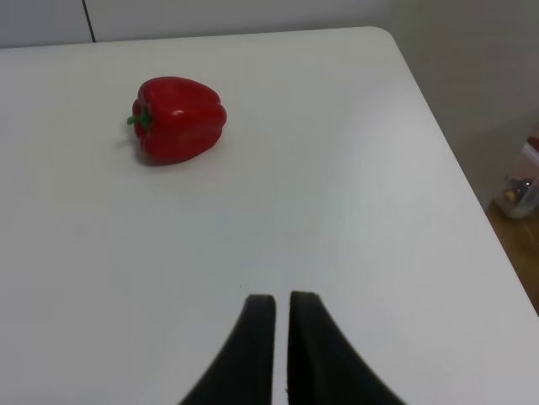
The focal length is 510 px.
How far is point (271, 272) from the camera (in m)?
0.45
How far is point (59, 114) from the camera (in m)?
0.57
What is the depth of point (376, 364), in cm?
39.4
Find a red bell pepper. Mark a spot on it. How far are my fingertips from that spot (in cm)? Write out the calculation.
Where the fingertips would meet: at (287, 336), depth: about 12.0 cm
Red bell pepper: at (178, 117), depth: about 48.3 cm
Forward = object depth - fingertip depth = 48.3 - 12.0 = 36.3 cm
Right of the fingertips: about -9.0 cm
Down from the fingertips: about -11.4 cm
Straight-line distance = sqrt(forward^2 + right^2 + down^2) = sqrt(36.3^2 + (-9.0)^2 + (-11.4)^2) = 39.1 cm
